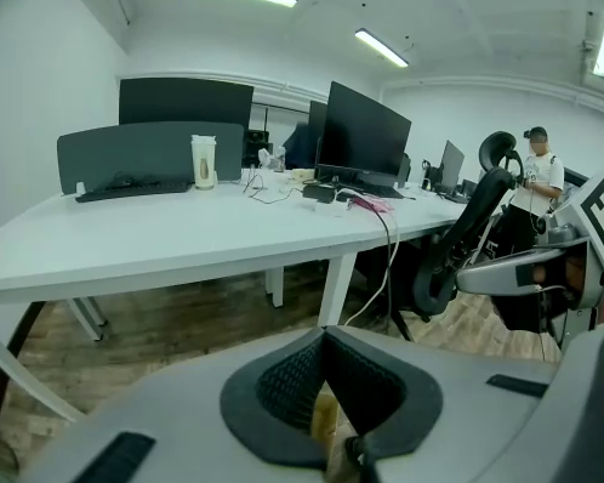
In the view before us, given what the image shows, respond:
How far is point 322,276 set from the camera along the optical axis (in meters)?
1.50

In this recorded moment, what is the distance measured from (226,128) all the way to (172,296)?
1101 mm

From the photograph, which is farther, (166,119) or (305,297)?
(305,297)

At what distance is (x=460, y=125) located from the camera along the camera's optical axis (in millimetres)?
2302

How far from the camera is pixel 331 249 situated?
426 mm

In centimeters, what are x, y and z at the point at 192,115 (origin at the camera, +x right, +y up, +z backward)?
(-50.0, 55.2, -66.3)

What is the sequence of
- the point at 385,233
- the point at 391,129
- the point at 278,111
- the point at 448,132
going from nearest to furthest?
the point at 385,233
the point at 391,129
the point at 448,132
the point at 278,111

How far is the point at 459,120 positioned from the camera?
2.29 metres

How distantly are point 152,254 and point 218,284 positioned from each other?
3.698 ft

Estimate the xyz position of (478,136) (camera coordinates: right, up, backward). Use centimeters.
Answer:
(303.5, 185.5, -207.4)

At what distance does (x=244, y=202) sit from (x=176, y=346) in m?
0.87

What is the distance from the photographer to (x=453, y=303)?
1205 mm

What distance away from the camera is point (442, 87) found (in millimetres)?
2368

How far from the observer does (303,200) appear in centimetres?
61.5

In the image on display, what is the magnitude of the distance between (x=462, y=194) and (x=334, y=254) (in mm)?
2777

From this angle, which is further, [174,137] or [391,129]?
[391,129]

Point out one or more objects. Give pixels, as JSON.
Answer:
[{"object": "person", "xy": [539, 175]}]

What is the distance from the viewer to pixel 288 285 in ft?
4.46
